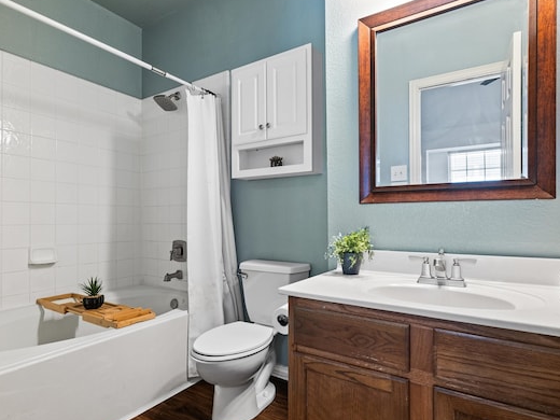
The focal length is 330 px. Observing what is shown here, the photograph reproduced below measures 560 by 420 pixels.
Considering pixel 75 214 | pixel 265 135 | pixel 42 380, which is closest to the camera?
pixel 42 380

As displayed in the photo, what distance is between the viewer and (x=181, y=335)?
6.74ft

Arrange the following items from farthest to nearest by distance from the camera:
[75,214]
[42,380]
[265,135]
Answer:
[75,214], [265,135], [42,380]

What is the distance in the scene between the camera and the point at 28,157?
2198 mm

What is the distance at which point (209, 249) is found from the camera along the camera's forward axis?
220 cm

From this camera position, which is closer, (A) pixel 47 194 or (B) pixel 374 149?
(B) pixel 374 149

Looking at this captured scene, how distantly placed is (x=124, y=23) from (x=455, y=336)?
327cm

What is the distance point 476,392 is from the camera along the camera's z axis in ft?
3.08

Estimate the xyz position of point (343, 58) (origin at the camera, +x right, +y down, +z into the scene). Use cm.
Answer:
(32, -77, 172)

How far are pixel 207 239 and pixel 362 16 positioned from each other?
1541 millimetres

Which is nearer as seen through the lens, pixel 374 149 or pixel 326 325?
pixel 326 325

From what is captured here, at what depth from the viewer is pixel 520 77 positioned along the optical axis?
4.35 ft

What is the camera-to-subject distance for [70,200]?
2.43 metres

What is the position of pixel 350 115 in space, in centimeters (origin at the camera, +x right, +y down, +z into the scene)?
(35, -47, 169)

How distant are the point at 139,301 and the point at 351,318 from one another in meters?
2.02

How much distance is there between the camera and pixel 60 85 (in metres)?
2.38

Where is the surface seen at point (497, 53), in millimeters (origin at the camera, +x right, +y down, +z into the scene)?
(878, -634, 1381)

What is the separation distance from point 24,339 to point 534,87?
2919 millimetres

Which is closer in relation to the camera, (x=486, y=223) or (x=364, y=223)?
(x=486, y=223)

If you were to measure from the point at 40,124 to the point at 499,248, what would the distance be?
2.78 m

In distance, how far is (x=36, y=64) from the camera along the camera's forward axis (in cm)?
226

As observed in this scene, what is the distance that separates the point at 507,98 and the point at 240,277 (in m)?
1.76

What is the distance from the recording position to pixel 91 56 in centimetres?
258
